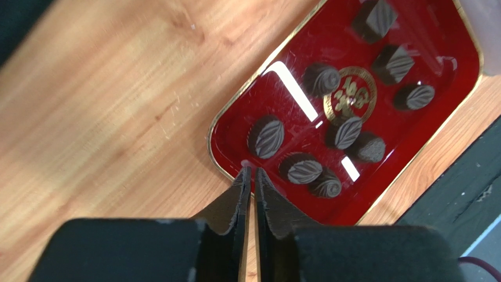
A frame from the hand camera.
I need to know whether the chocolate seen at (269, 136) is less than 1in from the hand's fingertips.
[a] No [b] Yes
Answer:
a
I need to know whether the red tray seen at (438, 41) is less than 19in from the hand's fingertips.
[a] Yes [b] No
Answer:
a
